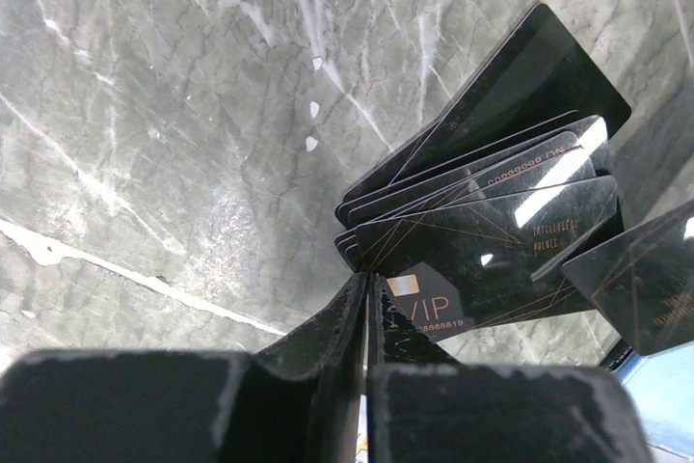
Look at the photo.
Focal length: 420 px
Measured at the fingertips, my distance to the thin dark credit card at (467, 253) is 4 centimetres.
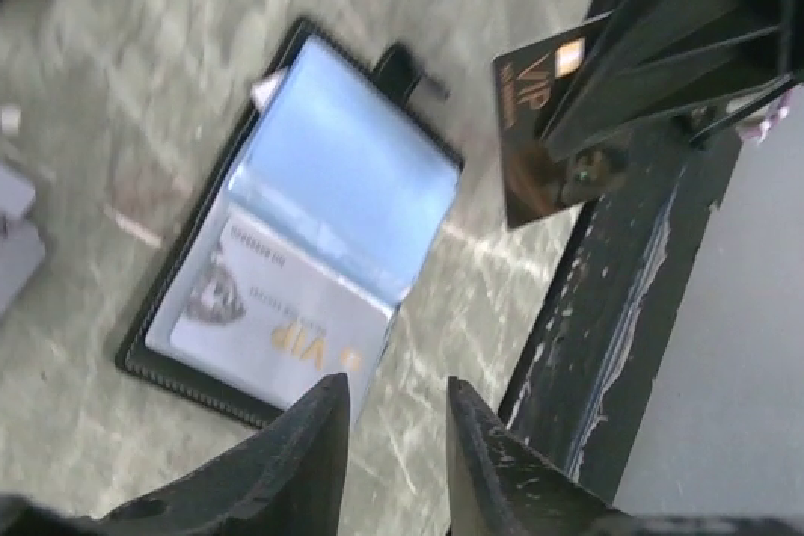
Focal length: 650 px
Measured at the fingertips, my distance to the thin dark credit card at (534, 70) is 12 centimetres.
